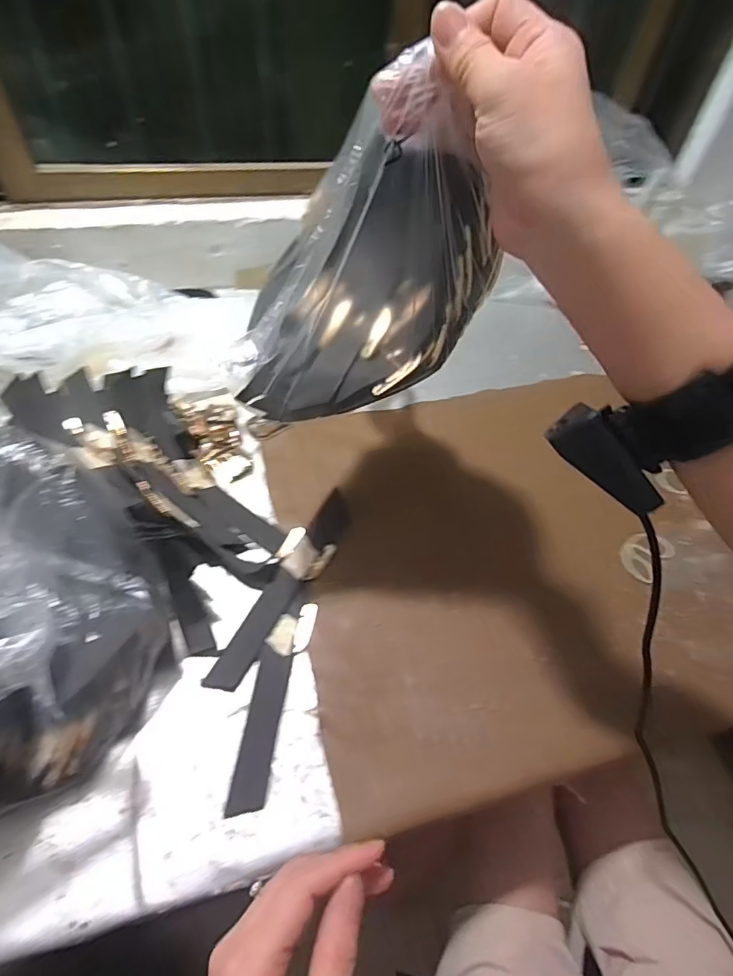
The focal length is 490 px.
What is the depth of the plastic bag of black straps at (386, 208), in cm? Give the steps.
Edge pixels: (433, 46), (243, 405)
Physical size ≈ 27.3 cm
Apparent size = √((433 - 243)² + (405 - 46)²) = 406 px
Distance = focal length × physical size / apparent size = 490 × 27.3 / 406 = 32.9 cm
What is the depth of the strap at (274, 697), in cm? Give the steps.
Edge pixels: (297, 604), (238, 817)
Physical size ≈ 19.3 cm
Apparent size = √((297 - 238)² + (817 - 604)²) = 221 px
Distance = focal length × physical size / apparent size = 490 × 19.3 / 221 = 42.8 cm
